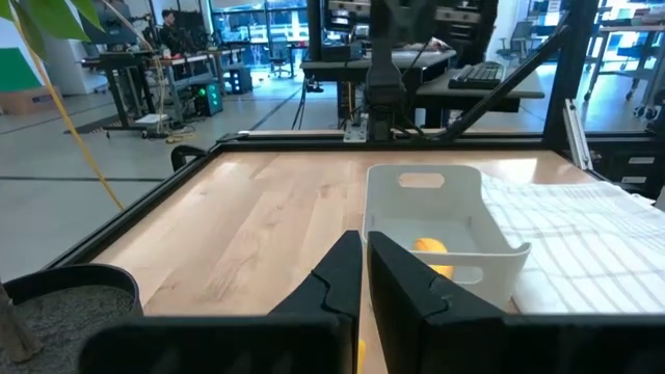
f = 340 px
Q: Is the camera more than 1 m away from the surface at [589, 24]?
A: no
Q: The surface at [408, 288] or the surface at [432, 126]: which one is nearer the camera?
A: surface at [408, 288]
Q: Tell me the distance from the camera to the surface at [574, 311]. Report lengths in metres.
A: 0.289
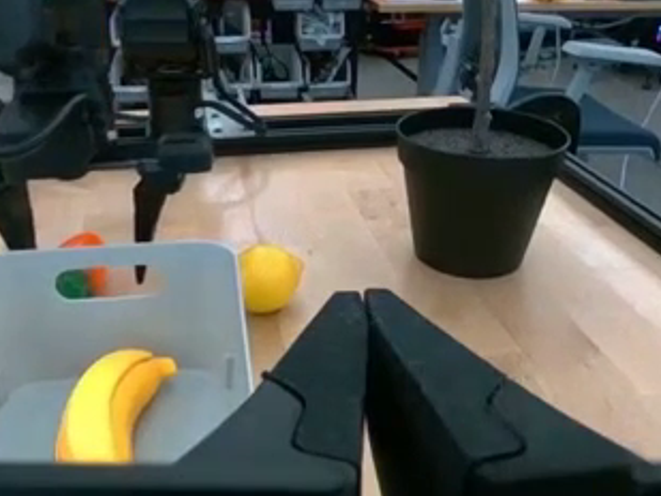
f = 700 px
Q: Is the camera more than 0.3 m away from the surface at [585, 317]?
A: yes
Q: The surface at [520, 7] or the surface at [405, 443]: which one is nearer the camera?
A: surface at [405, 443]
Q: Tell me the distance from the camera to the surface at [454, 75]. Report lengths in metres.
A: 2.111
